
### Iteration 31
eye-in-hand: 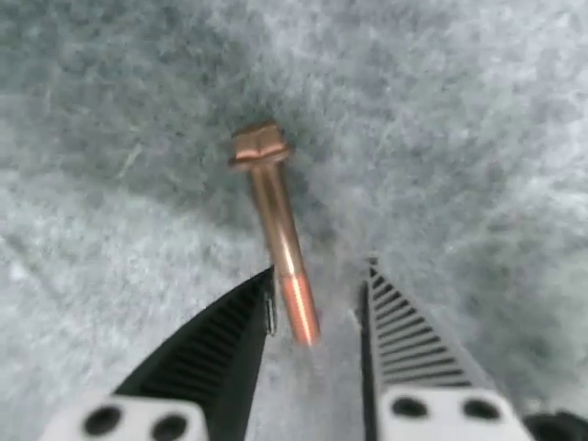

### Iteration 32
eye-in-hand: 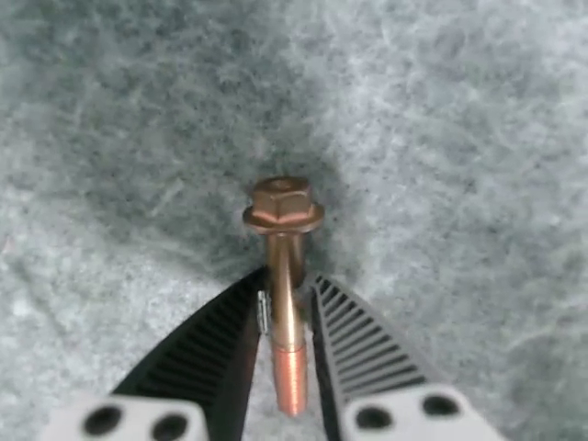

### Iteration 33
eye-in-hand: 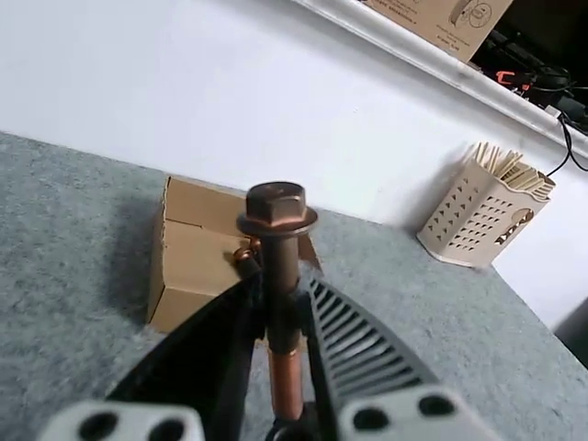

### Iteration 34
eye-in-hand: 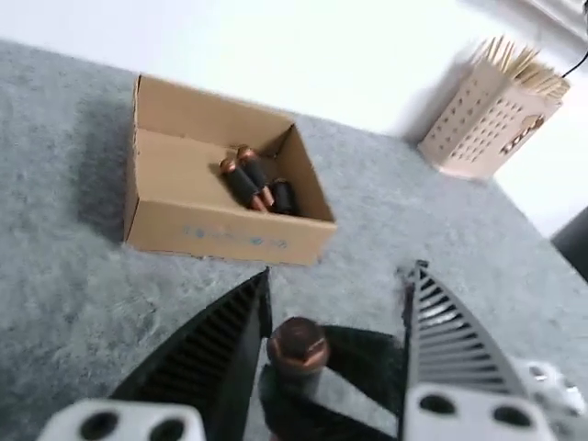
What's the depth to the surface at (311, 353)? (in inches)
5.3
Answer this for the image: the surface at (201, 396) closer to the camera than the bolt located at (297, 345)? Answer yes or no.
Yes.
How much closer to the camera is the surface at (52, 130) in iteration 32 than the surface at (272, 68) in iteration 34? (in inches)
16.1
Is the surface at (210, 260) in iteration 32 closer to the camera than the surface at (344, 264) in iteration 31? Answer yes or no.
Yes.
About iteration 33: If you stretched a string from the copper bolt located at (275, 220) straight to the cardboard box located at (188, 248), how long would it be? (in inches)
13.3
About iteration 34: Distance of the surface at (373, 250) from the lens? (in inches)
16.8
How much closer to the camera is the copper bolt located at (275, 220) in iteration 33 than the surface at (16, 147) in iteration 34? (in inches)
8.0
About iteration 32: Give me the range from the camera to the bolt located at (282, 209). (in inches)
3.9
